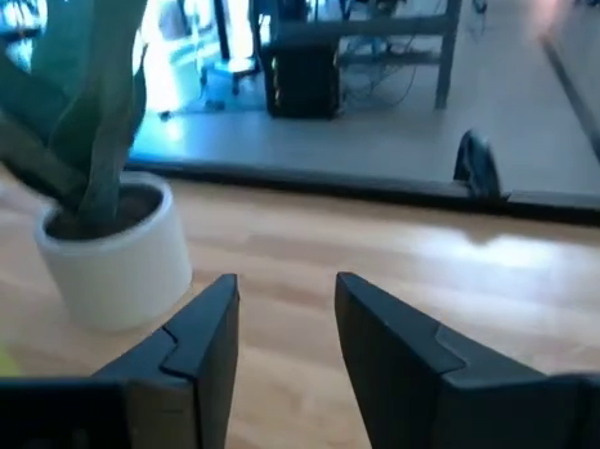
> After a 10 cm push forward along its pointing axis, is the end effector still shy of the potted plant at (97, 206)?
yes
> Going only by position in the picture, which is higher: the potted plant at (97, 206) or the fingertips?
The potted plant at (97, 206) is higher in the picture.
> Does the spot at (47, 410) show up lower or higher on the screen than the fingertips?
In the image, the spot at (47, 410) appears lower than the fingertips.
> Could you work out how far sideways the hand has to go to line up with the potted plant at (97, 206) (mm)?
For the potted plant at (97, 206): 111 mm to the left.
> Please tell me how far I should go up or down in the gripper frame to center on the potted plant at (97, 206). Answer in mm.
The up/down move of the end effector in its own frame that lines it up with the potted plant at (97, 206) is 32 mm down.
